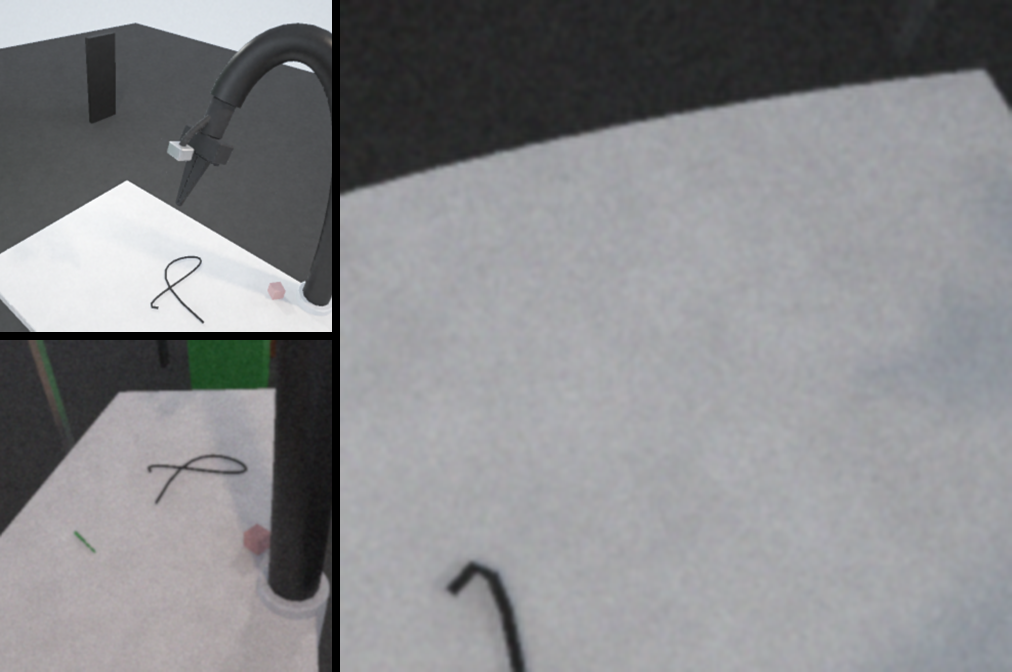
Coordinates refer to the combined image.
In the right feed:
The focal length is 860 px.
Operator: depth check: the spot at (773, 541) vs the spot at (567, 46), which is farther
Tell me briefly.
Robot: The spot at (567, 46).
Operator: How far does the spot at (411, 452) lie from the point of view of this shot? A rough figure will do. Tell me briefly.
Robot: Depth: 382 mm.
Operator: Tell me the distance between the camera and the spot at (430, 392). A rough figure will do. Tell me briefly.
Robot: Roughly 395 mm.
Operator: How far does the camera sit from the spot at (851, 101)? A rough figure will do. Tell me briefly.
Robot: Roughly 510 mm from the viewpoint.
